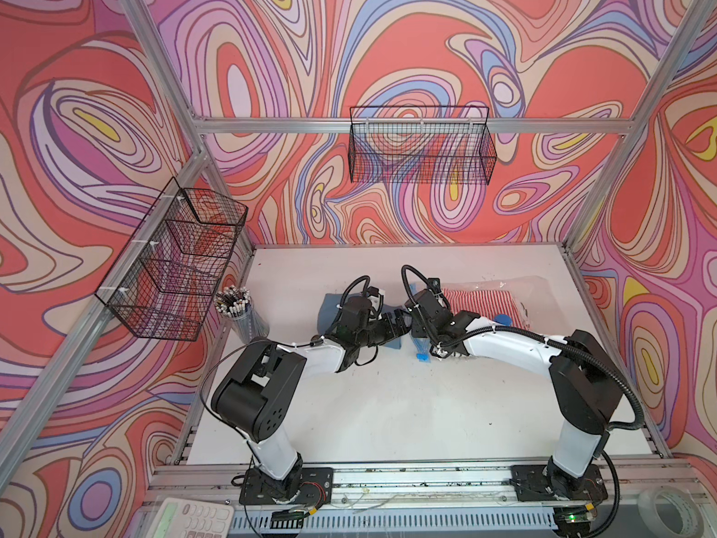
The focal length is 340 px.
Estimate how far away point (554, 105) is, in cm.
89.7
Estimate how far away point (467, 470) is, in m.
0.781
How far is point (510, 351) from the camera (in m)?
0.557
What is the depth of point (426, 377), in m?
0.916
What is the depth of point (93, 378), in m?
0.635
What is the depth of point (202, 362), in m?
0.977
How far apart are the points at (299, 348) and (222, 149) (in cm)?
72.8
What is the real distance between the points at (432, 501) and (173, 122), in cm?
110.0
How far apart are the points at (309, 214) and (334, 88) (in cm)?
42.5
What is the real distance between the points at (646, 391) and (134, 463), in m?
1.247
